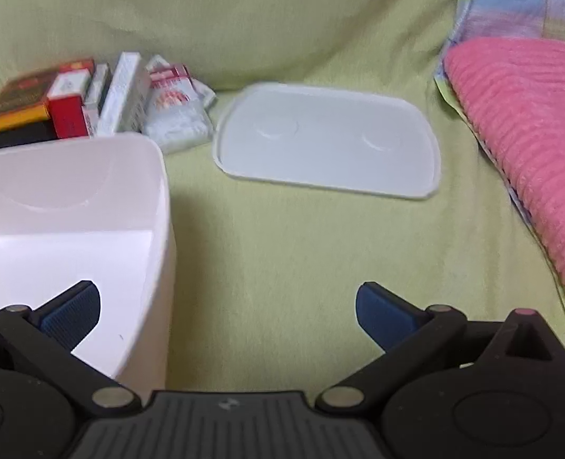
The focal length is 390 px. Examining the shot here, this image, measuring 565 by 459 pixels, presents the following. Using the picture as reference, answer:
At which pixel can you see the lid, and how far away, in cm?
(329, 142), 49.8 cm

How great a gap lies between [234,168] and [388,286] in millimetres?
223

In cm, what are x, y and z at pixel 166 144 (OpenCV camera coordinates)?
(-14.0, -10.3, 46.0)

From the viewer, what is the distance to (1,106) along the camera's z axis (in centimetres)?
40.6

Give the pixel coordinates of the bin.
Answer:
(37,221)

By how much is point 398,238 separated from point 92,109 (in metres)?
0.37

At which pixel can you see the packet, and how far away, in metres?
(179, 116), 0.480 metres

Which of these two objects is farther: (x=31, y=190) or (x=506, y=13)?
(x=506, y=13)

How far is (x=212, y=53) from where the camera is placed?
53.3 cm

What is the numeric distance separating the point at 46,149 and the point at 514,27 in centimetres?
66.0

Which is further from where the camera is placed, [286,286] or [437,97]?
[437,97]

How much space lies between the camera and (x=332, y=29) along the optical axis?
0.53 metres

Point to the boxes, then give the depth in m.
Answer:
(63, 106), 0.402 m

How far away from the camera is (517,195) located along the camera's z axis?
42.6cm

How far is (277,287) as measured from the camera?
358mm

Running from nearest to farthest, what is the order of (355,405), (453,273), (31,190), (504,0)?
1. (355,405)
2. (31,190)
3. (453,273)
4. (504,0)

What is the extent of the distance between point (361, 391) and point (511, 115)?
1.613 ft

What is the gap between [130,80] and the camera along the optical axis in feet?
1.39

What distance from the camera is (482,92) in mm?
478

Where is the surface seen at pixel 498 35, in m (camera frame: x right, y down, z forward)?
(0.353, -0.289, 0.502)

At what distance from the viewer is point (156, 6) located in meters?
0.46
